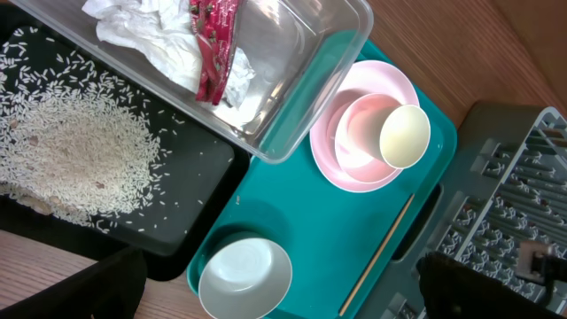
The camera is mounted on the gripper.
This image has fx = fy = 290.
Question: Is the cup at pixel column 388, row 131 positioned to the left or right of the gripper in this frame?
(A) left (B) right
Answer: B

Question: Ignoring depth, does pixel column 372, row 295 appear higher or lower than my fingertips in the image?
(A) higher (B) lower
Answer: B

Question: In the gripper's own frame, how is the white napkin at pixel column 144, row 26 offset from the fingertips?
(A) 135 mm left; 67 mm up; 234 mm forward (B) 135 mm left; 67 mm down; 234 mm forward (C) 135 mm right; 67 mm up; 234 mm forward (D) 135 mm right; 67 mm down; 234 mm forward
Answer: A

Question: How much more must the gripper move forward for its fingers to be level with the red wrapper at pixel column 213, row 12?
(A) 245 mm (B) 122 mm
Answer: A

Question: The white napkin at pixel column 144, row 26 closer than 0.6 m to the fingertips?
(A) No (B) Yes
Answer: B

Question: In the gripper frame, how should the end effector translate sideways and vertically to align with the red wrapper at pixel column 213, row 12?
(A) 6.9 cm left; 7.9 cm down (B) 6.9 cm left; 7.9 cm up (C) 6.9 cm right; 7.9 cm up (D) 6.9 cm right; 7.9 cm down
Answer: B

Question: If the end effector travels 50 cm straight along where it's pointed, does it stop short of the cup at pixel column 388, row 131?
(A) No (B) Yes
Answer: A

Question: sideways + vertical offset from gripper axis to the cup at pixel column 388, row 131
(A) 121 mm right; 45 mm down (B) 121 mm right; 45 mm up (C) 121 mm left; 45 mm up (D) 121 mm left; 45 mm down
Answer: A

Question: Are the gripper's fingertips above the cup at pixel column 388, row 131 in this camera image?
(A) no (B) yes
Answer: A

